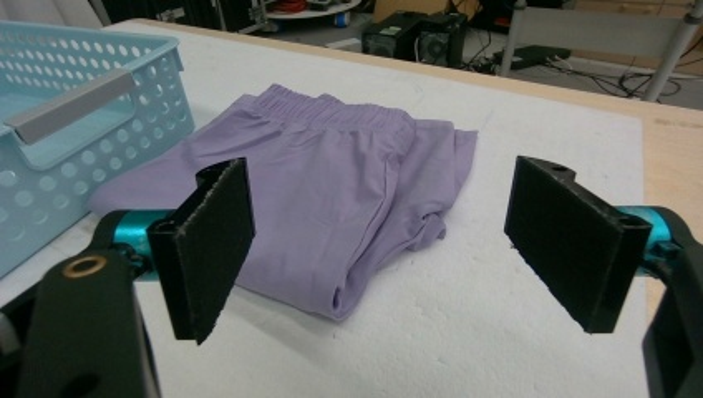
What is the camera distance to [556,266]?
0.09m

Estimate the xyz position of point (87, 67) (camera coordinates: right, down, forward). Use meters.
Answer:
(-0.257, -0.128, 0.348)

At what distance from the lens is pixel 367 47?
62.40 inches

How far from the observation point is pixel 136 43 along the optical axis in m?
0.31

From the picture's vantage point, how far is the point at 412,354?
17.4cm

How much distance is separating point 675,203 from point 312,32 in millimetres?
2602

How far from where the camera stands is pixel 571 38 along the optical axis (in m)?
1.48

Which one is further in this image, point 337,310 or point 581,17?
point 581,17

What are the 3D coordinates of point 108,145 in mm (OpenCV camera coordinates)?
(-175, -39, 259)

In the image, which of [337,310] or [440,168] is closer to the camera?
[337,310]

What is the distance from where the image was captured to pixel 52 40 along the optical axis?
1.131ft

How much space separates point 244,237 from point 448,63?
176.7 centimetres

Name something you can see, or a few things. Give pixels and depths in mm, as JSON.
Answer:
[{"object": "shorts", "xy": [332, 194], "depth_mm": 234}]

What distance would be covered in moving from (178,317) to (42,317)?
0.02m

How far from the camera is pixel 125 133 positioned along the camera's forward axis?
270mm

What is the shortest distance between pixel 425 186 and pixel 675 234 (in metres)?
0.16

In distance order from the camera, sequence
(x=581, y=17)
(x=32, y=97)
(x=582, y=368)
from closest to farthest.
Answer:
(x=582, y=368)
(x=32, y=97)
(x=581, y=17)

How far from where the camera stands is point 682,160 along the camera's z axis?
30.8 cm
